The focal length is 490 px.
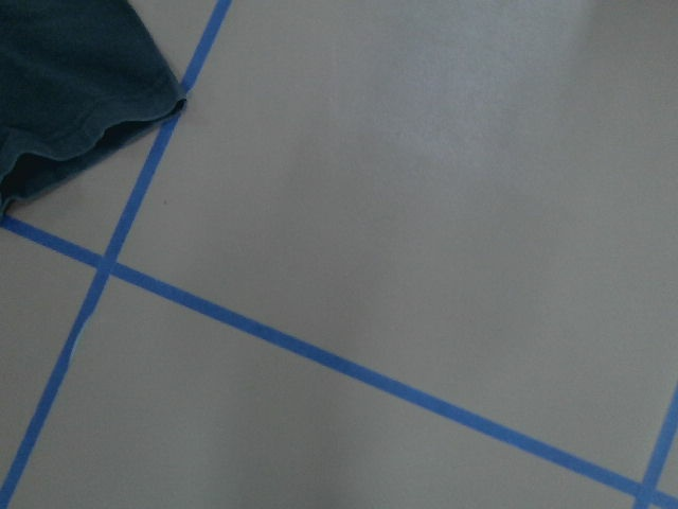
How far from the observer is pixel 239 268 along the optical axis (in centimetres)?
34.5

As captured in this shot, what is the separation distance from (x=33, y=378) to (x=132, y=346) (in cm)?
7.4

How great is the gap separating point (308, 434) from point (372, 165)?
19.2 cm

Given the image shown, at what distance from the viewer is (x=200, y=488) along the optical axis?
13.18 inches

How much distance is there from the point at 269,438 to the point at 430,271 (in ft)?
0.524

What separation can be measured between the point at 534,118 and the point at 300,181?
6.80 inches

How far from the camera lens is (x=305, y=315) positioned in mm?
342

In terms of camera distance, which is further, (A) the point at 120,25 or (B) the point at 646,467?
(A) the point at 120,25

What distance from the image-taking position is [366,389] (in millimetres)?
338

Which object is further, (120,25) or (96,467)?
(120,25)

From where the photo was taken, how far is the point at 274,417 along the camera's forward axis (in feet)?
1.107

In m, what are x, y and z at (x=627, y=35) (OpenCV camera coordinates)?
(0.207, -0.157, 0.352)

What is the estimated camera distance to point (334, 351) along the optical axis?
1.115 ft

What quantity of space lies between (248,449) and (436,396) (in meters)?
0.134

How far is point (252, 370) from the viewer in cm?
34.0

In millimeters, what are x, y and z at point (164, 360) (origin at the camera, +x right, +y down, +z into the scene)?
(-122, 75, 341)

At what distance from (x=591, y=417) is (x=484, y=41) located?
0.274m

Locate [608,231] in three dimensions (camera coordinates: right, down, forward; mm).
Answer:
(188, -15, 343)

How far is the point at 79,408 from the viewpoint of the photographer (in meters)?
0.340

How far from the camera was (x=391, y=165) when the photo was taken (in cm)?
34.8

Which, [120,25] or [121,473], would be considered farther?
[120,25]
